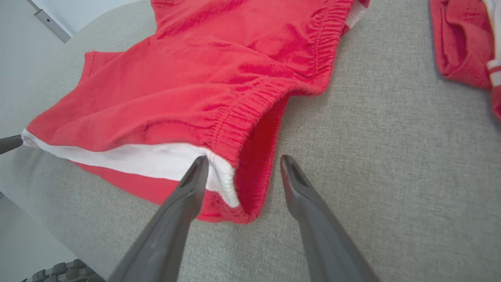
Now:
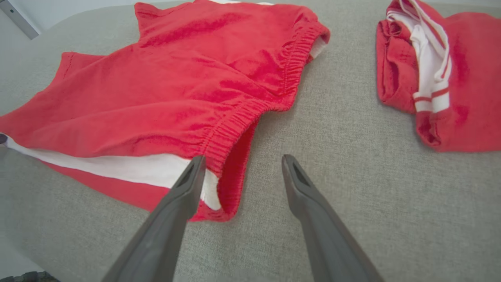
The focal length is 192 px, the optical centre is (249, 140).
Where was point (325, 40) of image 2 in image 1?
[365, 4]
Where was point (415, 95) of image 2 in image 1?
[490, 65]
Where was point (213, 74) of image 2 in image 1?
[230, 58]
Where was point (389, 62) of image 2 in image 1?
[450, 25]
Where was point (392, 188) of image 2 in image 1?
[461, 187]
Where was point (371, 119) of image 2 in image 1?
[430, 98]
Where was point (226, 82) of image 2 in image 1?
[246, 66]
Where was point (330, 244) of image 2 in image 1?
on the gripper
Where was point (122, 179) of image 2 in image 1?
[144, 177]
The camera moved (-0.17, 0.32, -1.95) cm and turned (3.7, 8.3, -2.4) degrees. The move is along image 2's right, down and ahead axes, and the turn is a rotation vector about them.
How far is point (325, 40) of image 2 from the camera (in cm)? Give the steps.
In image 1: (365, 4)
Lens distortion: too large to triangulate
Estimated depth ≈ 17.2 cm
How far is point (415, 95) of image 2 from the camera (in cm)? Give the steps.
In image 1: (490, 65)
Lens distortion: too large to triangulate
Estimated depth ≈ 14.2 cm
